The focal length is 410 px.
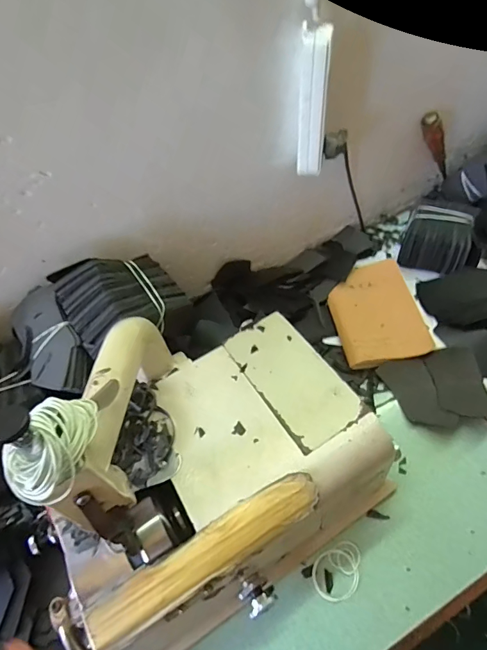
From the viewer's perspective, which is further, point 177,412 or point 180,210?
point 180,210

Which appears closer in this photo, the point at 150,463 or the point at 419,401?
the point at 150,463

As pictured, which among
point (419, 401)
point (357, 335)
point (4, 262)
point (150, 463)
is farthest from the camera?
point (357, 335)

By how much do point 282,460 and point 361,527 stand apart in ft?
0.575

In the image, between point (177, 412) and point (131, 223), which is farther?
point (131, 223)

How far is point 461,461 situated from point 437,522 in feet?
0.291

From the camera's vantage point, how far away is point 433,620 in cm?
45.4

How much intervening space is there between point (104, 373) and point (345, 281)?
485mm

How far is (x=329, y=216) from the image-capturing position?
0.774 m

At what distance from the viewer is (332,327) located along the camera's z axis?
694mm

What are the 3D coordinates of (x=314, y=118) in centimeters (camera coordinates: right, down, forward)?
(9.4, -27.2, 54.4)

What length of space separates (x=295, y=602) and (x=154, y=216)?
52.2 centimetres

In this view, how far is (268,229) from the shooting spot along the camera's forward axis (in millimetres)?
719

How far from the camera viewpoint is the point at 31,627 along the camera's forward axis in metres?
0.459

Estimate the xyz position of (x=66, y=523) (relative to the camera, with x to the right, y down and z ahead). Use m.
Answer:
(-0.181, 0.204, 0.423)

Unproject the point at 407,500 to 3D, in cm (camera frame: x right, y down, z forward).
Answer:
(21.3, 22.8, 53.4)

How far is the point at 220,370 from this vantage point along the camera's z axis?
51.0cm

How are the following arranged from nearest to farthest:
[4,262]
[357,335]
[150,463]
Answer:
[150,463], [4,262], [357,335]

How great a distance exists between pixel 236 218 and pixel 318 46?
259 millimetres

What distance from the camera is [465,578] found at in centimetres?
47.2

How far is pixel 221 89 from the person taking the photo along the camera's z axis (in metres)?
0.532

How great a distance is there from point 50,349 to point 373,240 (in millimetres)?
600

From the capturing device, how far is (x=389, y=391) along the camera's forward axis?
0.624m
